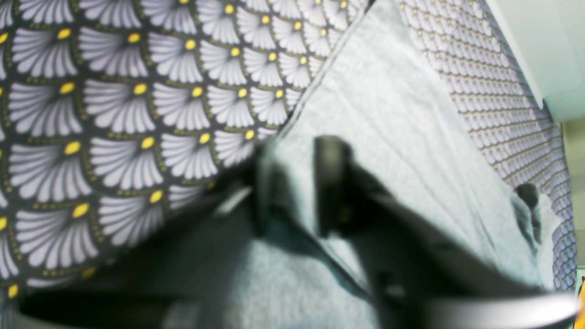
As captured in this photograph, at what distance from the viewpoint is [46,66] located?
0.358 feet

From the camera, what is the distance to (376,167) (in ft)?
0.708

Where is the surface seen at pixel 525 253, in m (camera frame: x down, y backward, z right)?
(0.127, -0.360, 0.335)

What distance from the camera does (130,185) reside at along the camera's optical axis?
0.121 m

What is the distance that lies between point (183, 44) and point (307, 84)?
0.088 m

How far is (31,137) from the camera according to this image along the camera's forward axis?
103 mm

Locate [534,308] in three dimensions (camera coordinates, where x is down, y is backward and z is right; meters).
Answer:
(0.026, -0.044, 0.043)

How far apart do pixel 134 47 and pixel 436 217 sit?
0.927ft

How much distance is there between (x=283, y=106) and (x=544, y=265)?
0.502 metres

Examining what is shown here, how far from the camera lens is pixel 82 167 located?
0.364ft

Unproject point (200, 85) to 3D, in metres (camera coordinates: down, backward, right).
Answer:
(-0.049, -0.147, -0.057)

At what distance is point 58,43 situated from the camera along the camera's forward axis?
11.3 cm

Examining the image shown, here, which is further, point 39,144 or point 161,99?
point 161,99

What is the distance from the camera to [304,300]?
0.144 m

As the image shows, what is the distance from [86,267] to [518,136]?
1.914 feet

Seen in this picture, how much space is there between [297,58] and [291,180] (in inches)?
3.83

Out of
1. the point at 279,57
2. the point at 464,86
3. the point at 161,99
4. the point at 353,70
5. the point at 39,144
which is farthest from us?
the point at 464,86

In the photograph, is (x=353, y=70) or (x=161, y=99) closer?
(x=161, y=99)

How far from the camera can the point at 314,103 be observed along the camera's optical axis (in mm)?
192

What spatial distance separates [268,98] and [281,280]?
4.59 inches

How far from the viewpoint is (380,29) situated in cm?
24.2

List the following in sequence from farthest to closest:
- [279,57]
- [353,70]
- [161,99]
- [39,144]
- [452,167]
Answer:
[452,167], [353,70], [279,57], [161,99], [39,144]

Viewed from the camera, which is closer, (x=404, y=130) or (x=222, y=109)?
(x=222, y=109)
